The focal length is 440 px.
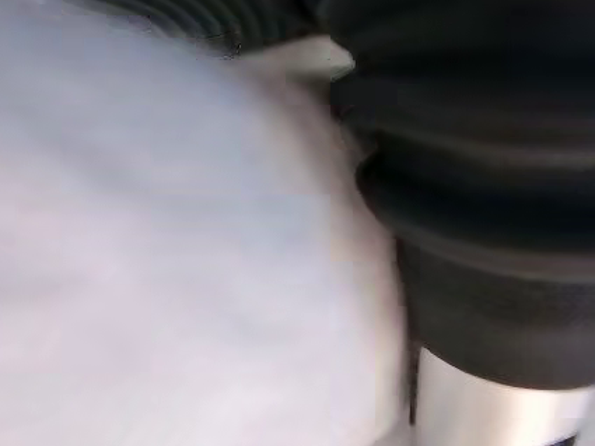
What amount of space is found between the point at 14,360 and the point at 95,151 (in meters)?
0.033

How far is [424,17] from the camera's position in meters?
0.057

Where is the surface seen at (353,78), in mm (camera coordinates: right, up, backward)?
(8, 20, -67)

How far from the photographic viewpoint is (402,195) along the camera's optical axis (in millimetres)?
67

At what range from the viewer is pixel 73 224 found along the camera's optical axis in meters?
0.062

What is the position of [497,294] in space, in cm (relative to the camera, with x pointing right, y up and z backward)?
(2.9, -1.1, -6.6)

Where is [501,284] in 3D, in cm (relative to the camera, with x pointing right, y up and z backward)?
(2.9, -0.9, -6.5)

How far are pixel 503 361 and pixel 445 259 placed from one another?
0.020 metres

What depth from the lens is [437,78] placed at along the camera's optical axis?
0.189 ft

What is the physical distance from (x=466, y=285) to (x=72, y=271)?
59mm

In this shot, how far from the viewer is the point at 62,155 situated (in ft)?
0.203

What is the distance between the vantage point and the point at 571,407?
75mm

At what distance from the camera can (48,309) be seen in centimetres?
6.2

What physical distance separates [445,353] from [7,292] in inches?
2.73

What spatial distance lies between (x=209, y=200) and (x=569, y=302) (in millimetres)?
53

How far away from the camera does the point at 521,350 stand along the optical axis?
6.8 cm

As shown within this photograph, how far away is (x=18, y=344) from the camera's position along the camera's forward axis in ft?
0.196

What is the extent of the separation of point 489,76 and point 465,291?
0.030m
